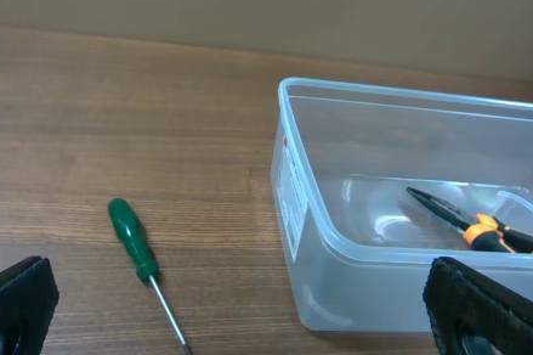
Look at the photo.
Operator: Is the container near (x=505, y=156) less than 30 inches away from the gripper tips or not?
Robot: yes
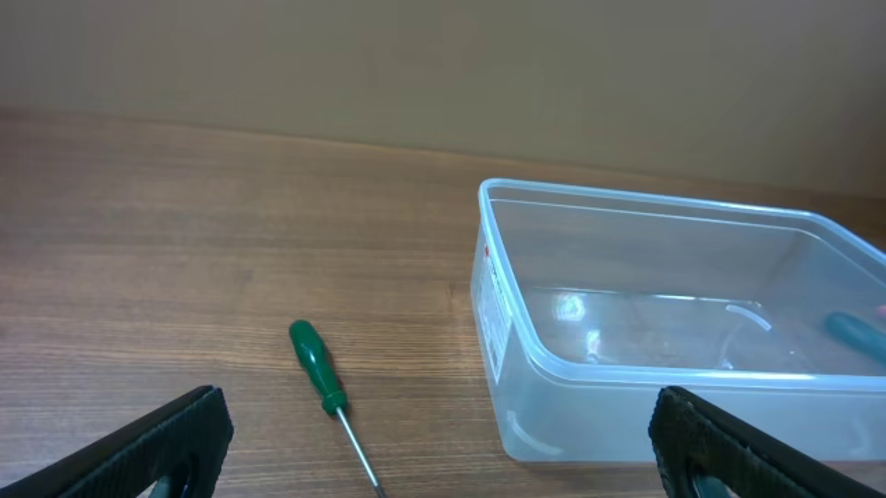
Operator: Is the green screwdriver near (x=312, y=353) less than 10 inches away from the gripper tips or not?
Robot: yes
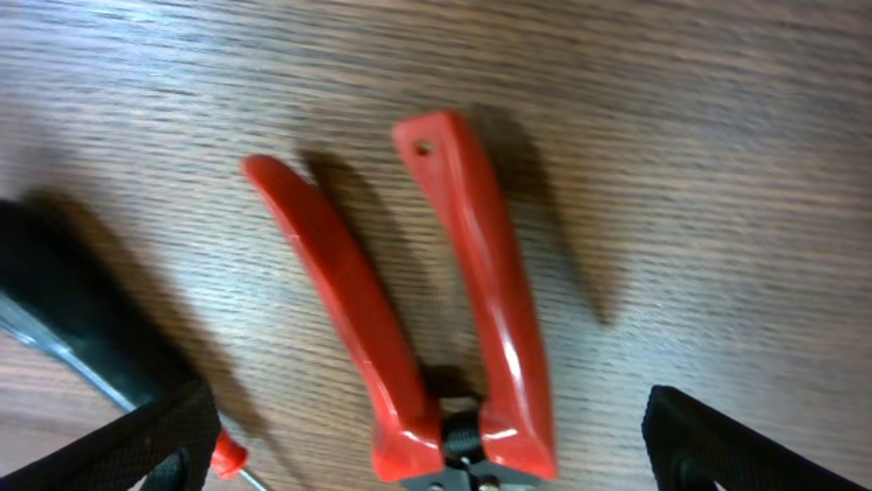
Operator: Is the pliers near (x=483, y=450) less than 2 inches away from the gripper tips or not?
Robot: yes
